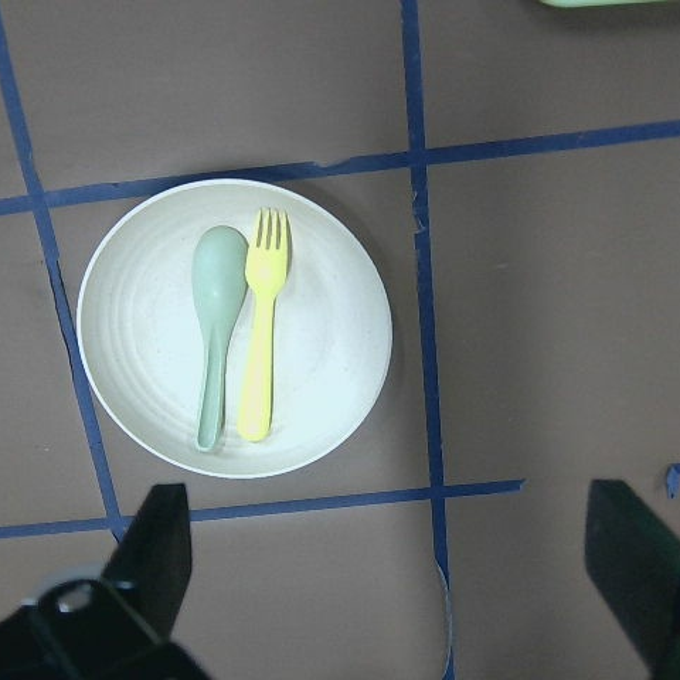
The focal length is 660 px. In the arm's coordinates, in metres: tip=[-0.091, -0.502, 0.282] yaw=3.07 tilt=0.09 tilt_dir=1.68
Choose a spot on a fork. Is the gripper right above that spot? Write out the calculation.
Fork: at (261, 340)
Spot straight below the gripper: (358, 273)
Offset right in the picture ≈ -0.064 m
Offset up in the picture ≈ -0.045 m
Picture right, in the arm's axes = (cos(yaw), sin(yaw)) = (cos(3.07), sin(3.07)) = (-0.997, 0.072)
Picture up, in the arm's axes = (-sin(yaw), cos(yaw)) = (-0.072, -0.997)
Move = offset right × picture right + offset up × picture up = -0.064 × (-0.997, 0.072) + (-0.045) × (-0.072, -0.997) = (0.067, 0.040) m
Goal = tip + move = (-0.091, -0.502) + (0.067, 0.040) = (-0.024, -0.462) m
Length of the move = √(0.067² + 0.040²) = 0.078 m
Lined up (within 0.02 m)? 0.078 ≥ 0.02, so no
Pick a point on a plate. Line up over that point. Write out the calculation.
Plate: at (330, 360)
Spot straight below the gripper: (358, 273)
Offset right in the picture ≈ -0.020 m
Offset up in the picture ≈ -0.063 m
Picture right, in the arm's axes = (cos(yaw), sin(yaw)) = (cos(3.07), sin(3.07)) = (-0.997, 0.072)
Picture up, in the arm's axes = (-sin(yaw), cos(yaw)) = (-0.072, -0.997)
Move = offset right × picture right + offset up × picture up = -0.020 × (-0.997, 0.072) + (-0.063) × (-0.072, -0.997) = (0.024, 0.061) m
Goal = tip + move = (-0.091, -0.502) + (0.024, 0.061) = (-0.067, -0.441) m
Length of the move = √(0.024² + 0.061²) = 0.066 m
Lined up before the move (within 0.02 m)? 0.066 ≥ 0.02, so no
